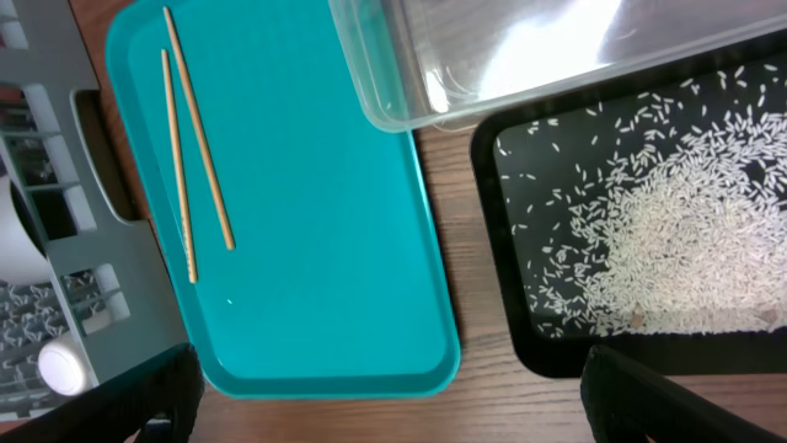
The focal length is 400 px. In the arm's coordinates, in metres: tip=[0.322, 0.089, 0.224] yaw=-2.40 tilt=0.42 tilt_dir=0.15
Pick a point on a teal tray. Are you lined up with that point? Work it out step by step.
Teal tray: at (315, 307)
Spot straight below the gripper: (493, 211)
Offset right in the image ≈ -0.162 m
Offset up in the image ≈ -0.106 m
Image right, in the arm's axes = (cos(yaw), sin(yaw)) = (cos(-2.40), sin(-2.40)) = (-0.737, -0.675)
Image up, in the arm's axes = (-sin(yaw), cos(yaw)) = (0.675, -0.737)
Move = offset right · image right + offset up · image up = -0.162 · (-0.737, -0.675) + (-0.106) · (0.675, -0.737) = (0.048, 0.187) m
Target = tip + move = (0.322, 0.089) + (0.048, 0.187) = (0.370, 0.276) m
Distance to move = √(0.048² + 0.187²) = 0.193 m
Lined up (within 0.02 m)? 0.193 ≥ 0.02, so no
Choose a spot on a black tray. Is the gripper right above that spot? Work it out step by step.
Black tray: at (744, 352)
Spot straight below the gripper: (493, 211)
Offset right in the image ≈ 0.163 m
Offset up in the image ≈ -0.081 m
Image right, in the arm's axes = (cos(yaw), sin(yaw)) = (cos(-2.40), sin(-2.40)) = (-0.737, -0.675)
Image up, in the arm's axes = (-sin(yaw), cos(yaw)) = (0.675, -0.737)
Move = offset right · image right + offset up · image up = 0.163 · (-0.737, -0.675) + (-0.081) · (0.675, -0.737) = (-0.175, -0.050) m
Target = tip + move = (0.322, 0.089) + (-0.175, -0.050) = (0.147, 0.039) m
Distance to move = √((-0.175)² + (-0.050)²) = 0.182 m
Lined up (within 0.02 m)? 0.182 ≥ 0.02, so no
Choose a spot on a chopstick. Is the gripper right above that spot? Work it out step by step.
Chopstick: at (209, 165)
Spot straight below the gripper: (493, 211)
Offset right in the image ≈ -0.278 m
Offset up in the image ≈ 0.027 m
Image right, in the arm's axes = (cos(yaw), sin(yaw)) = (cos(-2.40), sin(-2.40)) = (-0.737, -0.675)
Image up, in the arm's axes = (-sin(yaw), cos(yaw)) = (0.675, -0.737)
Move = offset right · image right + offset up · image up = -0.278 · (-0.737, -0.675) + 0.027 · (0.675, -0.737) = (0.223, 0.168) m
Target = tip + move = (0.322, 0.089) + (0.223, 0.168) = (0.545, 0.257) m
Distance to move = √(0.223² + 0.168²) = 0.279 m
Lined up (within 0.02 m)? 0.279 ≥ 0.02, so no
